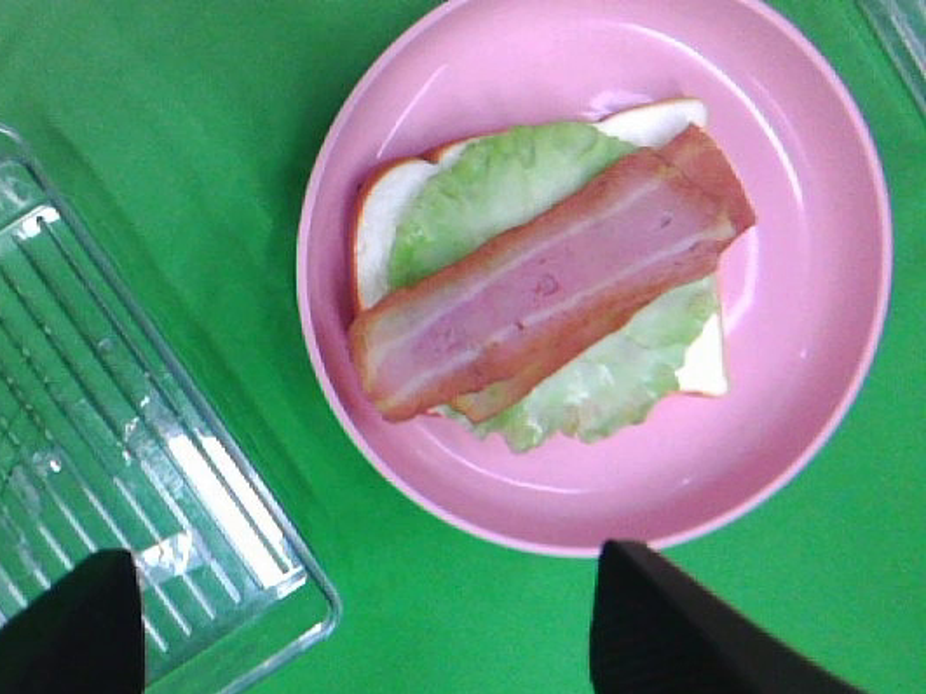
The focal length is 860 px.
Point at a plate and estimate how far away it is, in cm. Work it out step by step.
Location: (485, 65)
Edges: (299, 278), (888, 278)
Size in the image = 888 - 299 = 589 px
Physical size ~ 20.9 cm
Distance from the camera = focal length * physical size / size in the image = 860 * 20.9 / 589 = 30.5 cm
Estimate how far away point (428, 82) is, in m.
0.306
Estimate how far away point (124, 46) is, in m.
0.312
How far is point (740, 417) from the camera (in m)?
0.331
